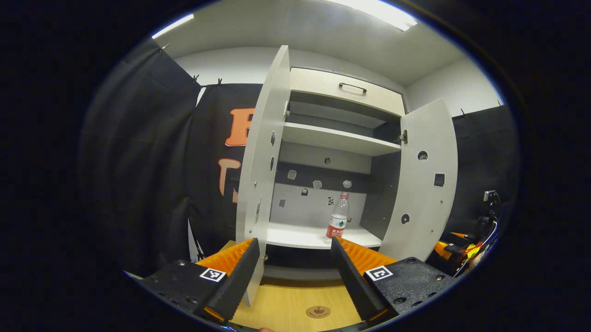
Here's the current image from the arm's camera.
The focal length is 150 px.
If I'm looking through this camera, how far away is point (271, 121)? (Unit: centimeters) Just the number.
27.2
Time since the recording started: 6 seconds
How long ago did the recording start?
6 seconds ago
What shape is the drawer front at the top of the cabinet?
Rectangular
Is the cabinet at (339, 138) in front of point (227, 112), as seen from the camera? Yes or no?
Yes.
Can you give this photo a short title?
Bottle in an Open Cabinet
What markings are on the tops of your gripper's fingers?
Each finger has a square black-and-white marker on it.
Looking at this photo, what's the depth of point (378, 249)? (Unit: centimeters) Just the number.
44.4
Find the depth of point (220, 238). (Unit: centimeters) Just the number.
78.4
